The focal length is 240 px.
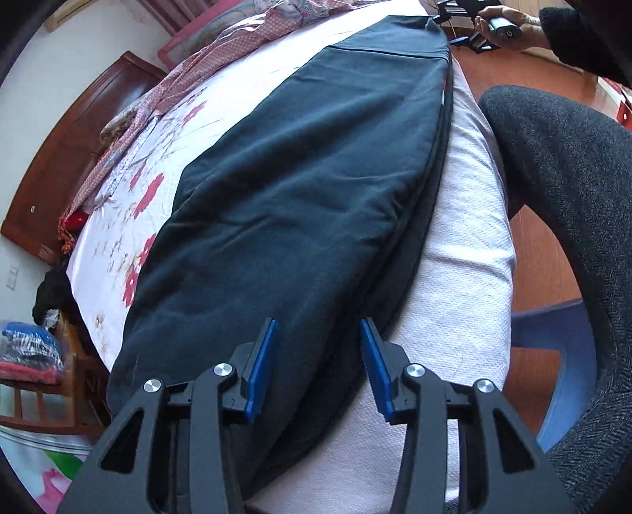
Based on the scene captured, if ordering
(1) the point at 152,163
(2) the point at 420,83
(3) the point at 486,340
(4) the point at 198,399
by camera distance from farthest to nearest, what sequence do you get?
(1) the point at 152,163, (2) the point at 420,83, (3) the point at 486,340, (4) the point at 198,399

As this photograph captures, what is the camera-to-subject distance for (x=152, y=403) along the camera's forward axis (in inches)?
2.21

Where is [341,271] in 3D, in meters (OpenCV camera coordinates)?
(0.014, 0.003, 0.136)

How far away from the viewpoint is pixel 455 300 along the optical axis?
0.458 feet

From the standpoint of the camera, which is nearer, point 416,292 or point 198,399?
point 198,399

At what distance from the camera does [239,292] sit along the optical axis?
0.163m

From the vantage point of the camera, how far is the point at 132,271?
1.067ft

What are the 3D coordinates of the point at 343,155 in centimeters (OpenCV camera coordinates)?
(2.3, -9.1, 18.6)

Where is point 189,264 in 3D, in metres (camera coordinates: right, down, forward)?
(-0.104, -0.001, 0.182)

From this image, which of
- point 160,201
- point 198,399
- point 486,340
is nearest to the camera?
point 198,399

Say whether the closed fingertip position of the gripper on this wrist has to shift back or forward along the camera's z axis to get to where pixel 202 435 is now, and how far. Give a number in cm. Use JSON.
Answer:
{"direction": "back", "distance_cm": 8.2}

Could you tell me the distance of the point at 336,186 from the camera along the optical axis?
172 mm

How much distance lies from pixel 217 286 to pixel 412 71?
321mm

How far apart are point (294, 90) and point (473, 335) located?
31.3cm

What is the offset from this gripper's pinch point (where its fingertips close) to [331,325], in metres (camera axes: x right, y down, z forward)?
(0.009, -0.002, -0.001)

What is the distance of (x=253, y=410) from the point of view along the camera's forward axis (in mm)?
70

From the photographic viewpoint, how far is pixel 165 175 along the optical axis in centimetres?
42.1

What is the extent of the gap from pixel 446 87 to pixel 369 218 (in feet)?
0.710

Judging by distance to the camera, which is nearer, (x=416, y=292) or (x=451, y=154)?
(x=416, y=292)

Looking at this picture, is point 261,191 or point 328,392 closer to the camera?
point 328,392

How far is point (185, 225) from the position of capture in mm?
191

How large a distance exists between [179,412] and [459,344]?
15.3 centimetres

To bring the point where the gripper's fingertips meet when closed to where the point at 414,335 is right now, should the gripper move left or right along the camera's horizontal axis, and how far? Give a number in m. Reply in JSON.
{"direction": "right", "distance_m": 0.064}

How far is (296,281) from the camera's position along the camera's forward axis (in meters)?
0.151

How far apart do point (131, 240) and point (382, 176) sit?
0.465 metres

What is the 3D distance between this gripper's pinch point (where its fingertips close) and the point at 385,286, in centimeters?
5.0

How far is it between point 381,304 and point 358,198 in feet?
0.239
